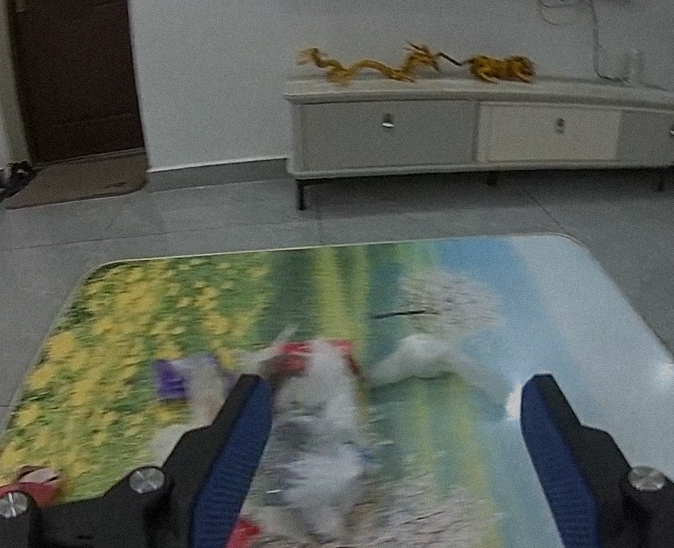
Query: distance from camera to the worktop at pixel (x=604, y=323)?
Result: The camera is 1.3 feet from the worktop at pixel (x=604, y=323).
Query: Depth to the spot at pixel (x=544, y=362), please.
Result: 1.2 feet from the camera.
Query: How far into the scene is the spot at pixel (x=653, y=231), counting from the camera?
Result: The depth is 4.8 feet.
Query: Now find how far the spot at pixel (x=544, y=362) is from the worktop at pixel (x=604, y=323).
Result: It's about 0.3 feet.
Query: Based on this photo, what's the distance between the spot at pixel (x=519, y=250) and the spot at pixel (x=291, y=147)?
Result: About 3.9 feet, straight-line.
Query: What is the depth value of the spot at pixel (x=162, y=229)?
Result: I'd say 5.4 feet.
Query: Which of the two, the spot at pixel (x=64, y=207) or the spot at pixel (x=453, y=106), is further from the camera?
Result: The spot at pixel (x=64, y=207) sits farther back.
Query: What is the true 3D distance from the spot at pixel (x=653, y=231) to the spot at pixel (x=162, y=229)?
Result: About 5.7 feet.
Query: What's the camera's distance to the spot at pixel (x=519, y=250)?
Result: It's 1.7 feet away.
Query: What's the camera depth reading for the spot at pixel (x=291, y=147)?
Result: It's roughly 5.2 feet from the lens.
